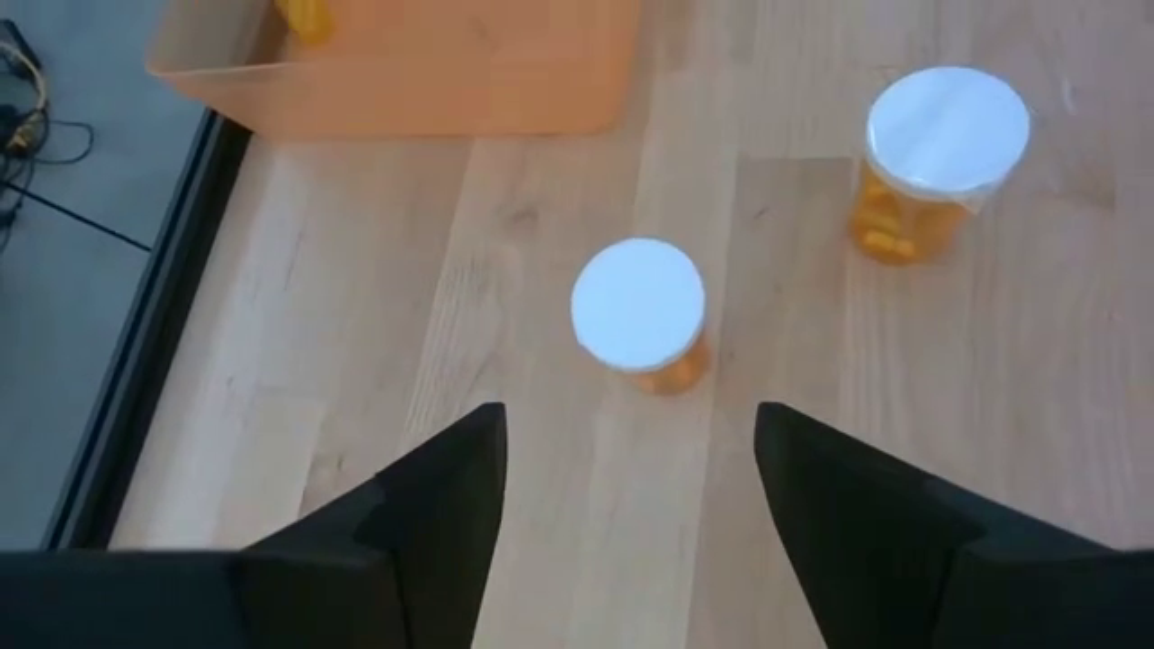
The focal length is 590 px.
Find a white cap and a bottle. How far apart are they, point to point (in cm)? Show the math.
White cap: pixel (639, 289), depth ≈ 19.1 cm
Bottle: pixel (947, 127), depth ≈ 17.9 cm
Difference across the image ≈ 10.6 cm
Depth difference = 19.1 - 17.9 = 1.2 cm
Distance = √(difference across the image² + depth difference²) = √(10.6² + 1.2²) = 10.7 cm
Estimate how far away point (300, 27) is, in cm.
33.6
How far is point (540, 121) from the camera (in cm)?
29.0
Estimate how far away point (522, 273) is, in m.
0.281
